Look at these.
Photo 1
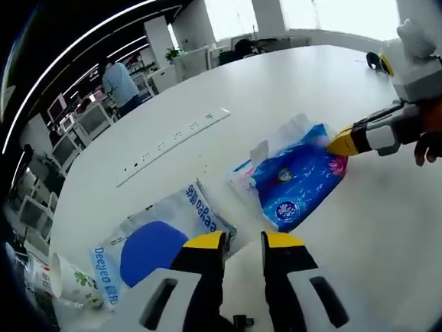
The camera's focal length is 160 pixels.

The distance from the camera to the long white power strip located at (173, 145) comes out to 12.6 inches.
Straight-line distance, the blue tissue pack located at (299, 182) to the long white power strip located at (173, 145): 9.8 inches.
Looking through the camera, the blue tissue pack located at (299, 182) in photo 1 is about 6.4 inches away.
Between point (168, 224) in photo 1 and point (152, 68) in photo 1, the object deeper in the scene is point (152, 68) in photo 1.
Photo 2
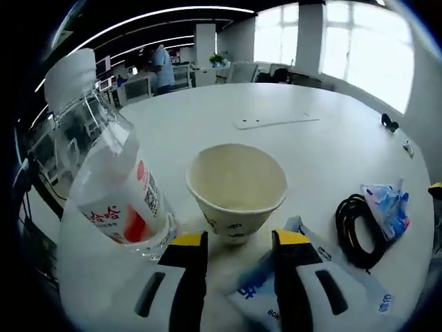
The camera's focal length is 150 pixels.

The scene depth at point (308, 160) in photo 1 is 6.9 inches.
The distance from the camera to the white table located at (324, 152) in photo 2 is 10.5 inches.
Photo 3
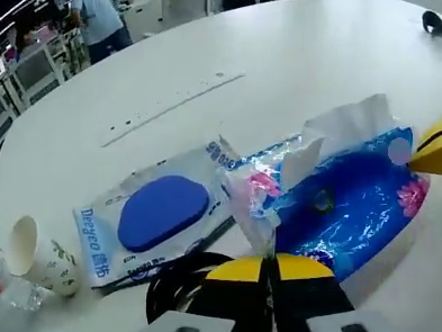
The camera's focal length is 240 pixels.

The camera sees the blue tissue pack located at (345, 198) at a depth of 5.3 inches.
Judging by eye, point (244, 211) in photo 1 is 6.9 inches from the camera.
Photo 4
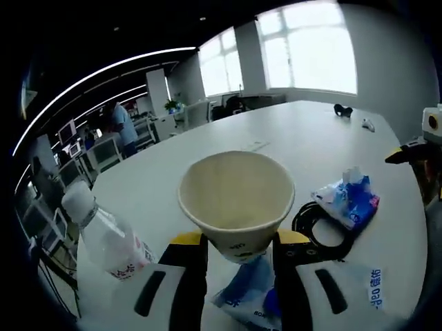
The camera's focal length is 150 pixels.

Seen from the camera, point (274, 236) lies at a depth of 3.6 inches.
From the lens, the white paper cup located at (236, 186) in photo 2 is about 5.3 inches away.
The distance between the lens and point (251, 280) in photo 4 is 5.4 inches.
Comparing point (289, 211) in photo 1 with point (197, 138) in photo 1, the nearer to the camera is point (289, 211) in photo 1.
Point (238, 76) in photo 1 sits 21.4 inches from the camera.
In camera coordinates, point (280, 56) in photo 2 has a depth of 101.3 inches.
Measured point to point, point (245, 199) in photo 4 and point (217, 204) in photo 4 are 0.9 inches apart.
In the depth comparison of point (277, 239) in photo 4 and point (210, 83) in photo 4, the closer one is point (277, 239) in photo 4.
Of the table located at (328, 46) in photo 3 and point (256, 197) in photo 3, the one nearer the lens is point (256, 197) in photo 3.
